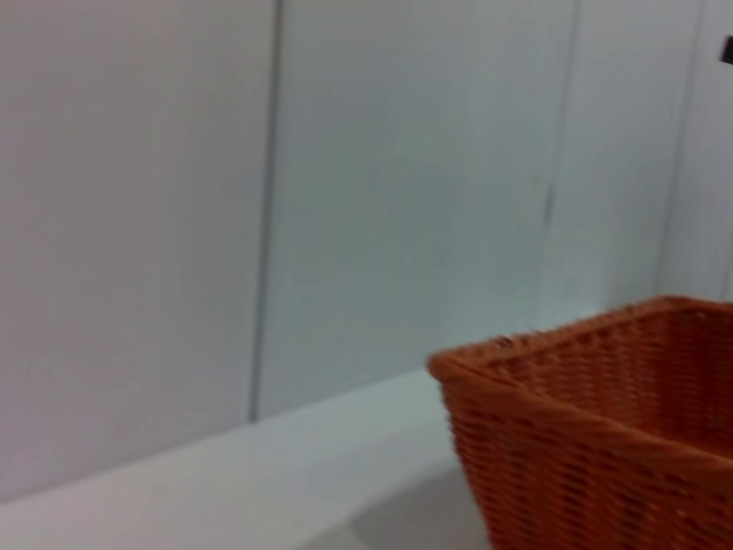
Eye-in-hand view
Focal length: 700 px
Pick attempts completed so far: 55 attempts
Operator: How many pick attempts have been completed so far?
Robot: 55 attempts
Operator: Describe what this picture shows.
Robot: A reddish-brown woven basket sits on a white surface in front of pale, smooth panels with thin vertical seams.
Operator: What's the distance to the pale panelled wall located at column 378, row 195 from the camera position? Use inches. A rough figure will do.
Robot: Roughly 22in
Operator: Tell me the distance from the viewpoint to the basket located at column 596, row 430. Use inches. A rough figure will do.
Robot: Roughly 13in
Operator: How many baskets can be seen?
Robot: There is one basket.
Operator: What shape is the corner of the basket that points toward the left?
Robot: It is an angled corner with a slightly rounded tip.
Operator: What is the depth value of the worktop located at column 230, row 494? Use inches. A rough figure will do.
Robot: Roughly 18in
